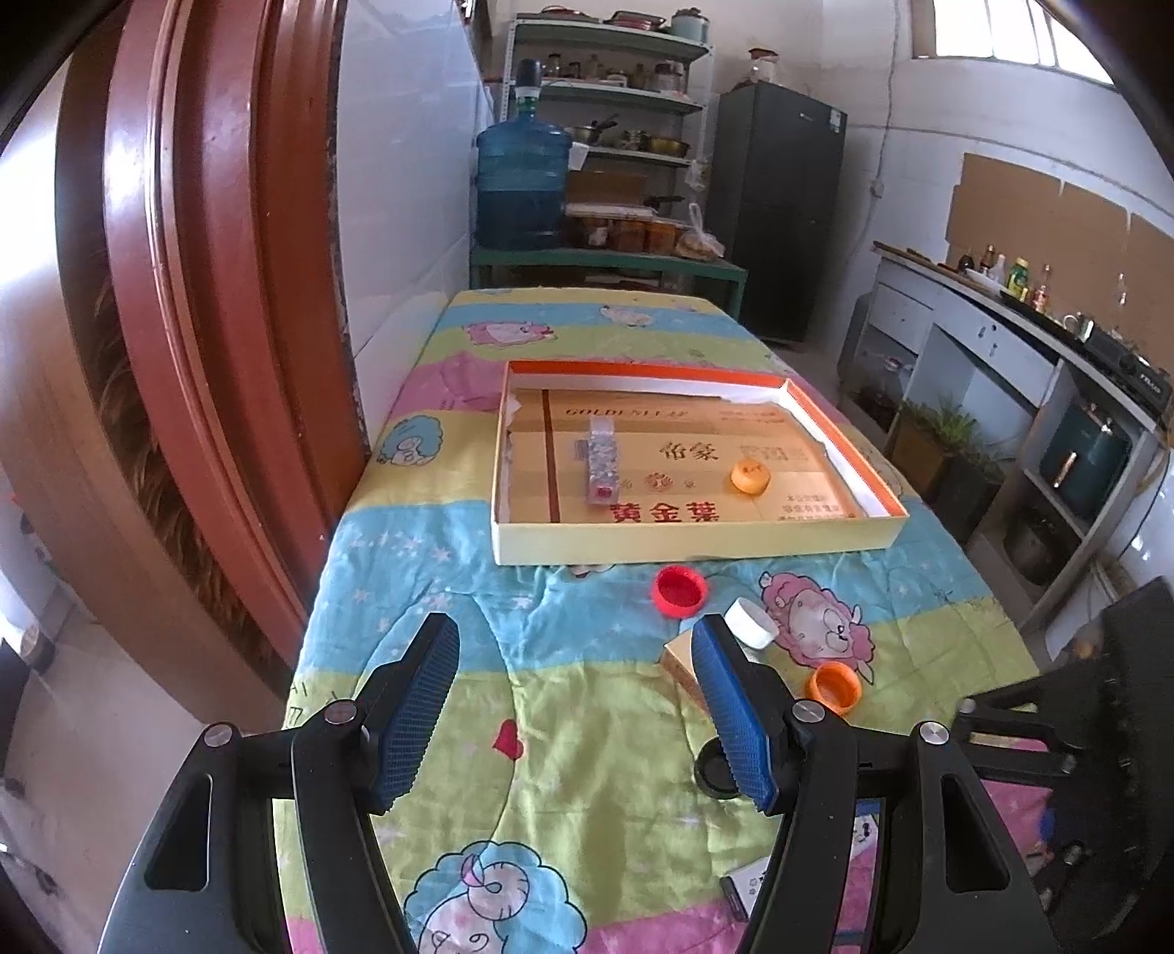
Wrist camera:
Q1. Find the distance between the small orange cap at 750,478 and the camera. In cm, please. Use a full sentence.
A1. Seen from the camera, the small orange cap at 750,478 lies at a depth of 32.5 centimetres.

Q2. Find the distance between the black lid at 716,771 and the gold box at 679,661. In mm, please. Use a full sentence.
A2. The distance of the black lid at 716,771 from the gold box at 679,661 is about 57 millimetres.

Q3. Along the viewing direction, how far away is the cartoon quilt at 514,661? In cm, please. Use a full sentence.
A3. Relative to the camera, the cartoon quilt at 514,661 sits at a depth of 21.4 centimetres.

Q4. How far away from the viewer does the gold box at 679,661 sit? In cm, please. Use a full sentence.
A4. The gold box at 679,661 has a depth from the camera of 20.5 centimetres.

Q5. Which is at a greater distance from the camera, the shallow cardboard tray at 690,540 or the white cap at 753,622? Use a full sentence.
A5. Comparing how far the shallow cardboard tray at 690,540 and the white cap at 753,622 are from the camera, the farther is the shallow cardboard tray.

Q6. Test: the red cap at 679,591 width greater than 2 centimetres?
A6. yes

